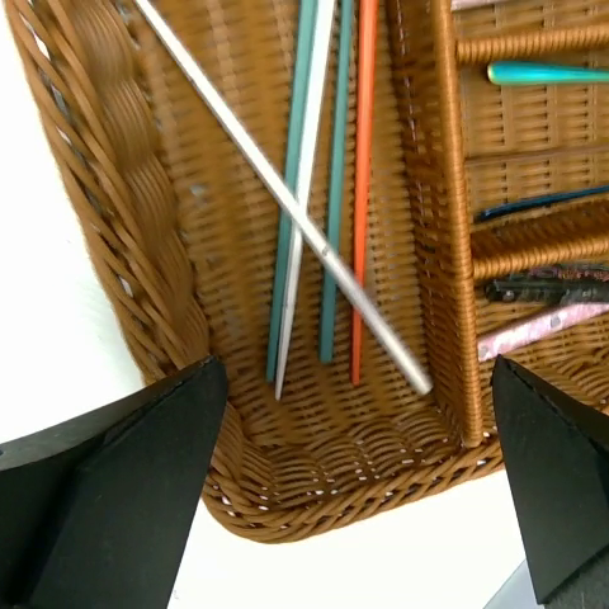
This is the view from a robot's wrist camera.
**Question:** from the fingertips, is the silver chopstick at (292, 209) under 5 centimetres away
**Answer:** no

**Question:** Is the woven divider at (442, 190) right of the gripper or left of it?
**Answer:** Pretty sure it's right.

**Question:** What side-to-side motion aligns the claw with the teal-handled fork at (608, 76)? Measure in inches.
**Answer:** Approximately 4.7 inches to the right.

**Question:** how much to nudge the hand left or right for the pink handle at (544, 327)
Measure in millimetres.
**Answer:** Looks like 99 millimetres to the right.

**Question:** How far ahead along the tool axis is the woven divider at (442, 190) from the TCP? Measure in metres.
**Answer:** Approx. 0.084 metres.

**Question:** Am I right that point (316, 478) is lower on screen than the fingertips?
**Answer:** Yes.

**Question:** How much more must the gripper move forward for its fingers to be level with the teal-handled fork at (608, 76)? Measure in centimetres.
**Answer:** Around 16.7 centimetres forward.

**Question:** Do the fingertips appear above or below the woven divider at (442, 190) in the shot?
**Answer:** The fingertips appear below the woven divider at (442, 190) in the shot.

